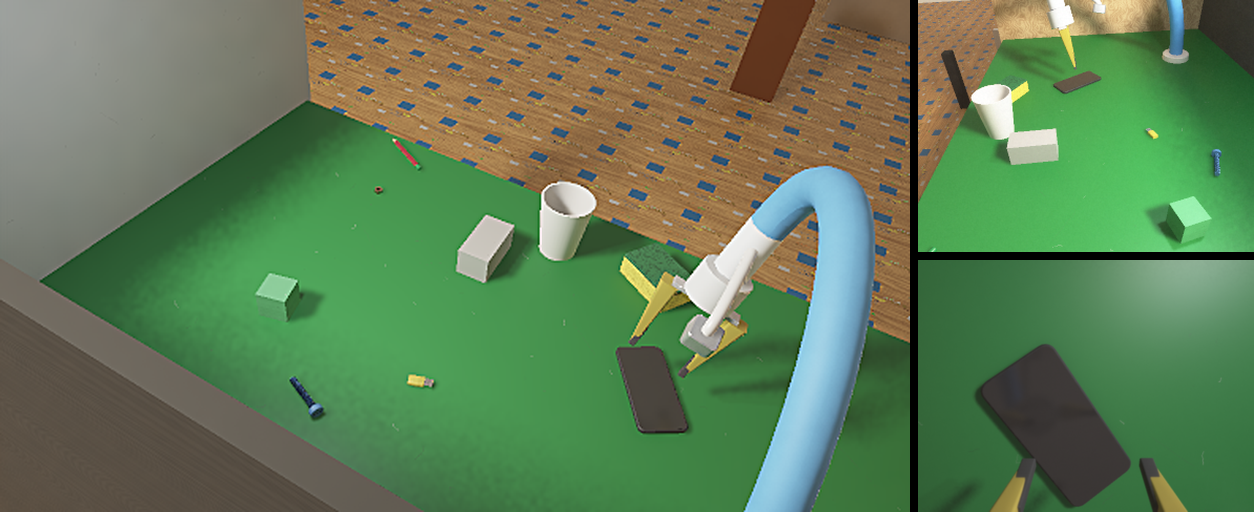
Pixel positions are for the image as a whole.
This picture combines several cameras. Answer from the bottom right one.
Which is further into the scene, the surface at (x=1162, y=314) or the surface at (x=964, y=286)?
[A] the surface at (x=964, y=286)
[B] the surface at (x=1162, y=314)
[B] the surface at (x=1162, y=314)
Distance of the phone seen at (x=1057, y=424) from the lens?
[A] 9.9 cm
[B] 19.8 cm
[B] 19.8 cm
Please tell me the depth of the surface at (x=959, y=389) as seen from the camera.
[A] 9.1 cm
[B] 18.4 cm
[B] 18.4 cm
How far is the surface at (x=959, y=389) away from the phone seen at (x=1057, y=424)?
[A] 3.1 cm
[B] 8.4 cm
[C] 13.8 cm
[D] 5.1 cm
[B] 8.4 cm
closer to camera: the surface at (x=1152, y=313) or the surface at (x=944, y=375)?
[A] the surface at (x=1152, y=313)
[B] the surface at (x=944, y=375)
[B] the surface at (x=944, y=375)
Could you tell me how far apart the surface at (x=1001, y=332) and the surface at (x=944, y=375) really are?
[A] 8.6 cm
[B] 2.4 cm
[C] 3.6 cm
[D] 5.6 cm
[D] 5.6 cm
